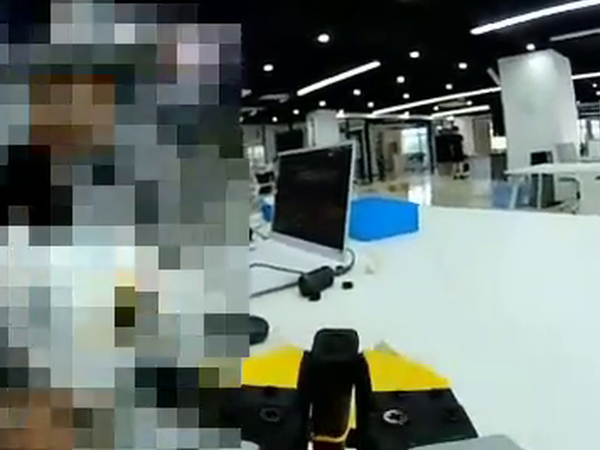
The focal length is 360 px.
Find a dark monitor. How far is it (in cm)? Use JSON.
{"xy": [314, 179], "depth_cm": 82.9}
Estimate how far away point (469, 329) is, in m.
0.44
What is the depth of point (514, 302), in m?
0.51
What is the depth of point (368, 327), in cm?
47.8
